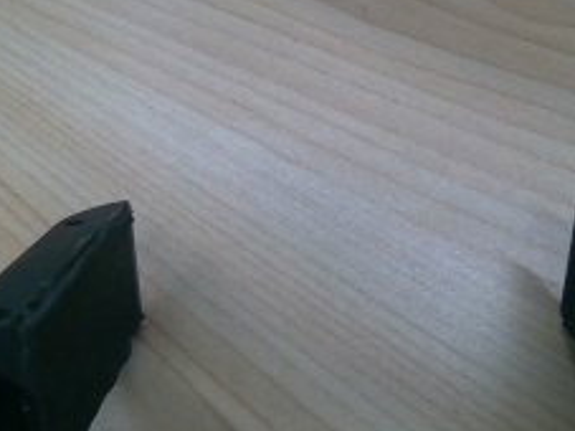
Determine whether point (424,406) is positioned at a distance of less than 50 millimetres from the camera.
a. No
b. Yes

a. No

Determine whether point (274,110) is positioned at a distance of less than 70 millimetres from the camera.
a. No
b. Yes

a. No

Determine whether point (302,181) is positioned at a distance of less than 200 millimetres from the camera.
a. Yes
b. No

a. Yes

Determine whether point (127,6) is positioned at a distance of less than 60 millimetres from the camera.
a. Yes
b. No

b. No

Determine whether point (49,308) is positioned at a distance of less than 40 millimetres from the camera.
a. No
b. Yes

a. No

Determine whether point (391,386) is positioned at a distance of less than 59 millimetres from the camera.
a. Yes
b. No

b. No

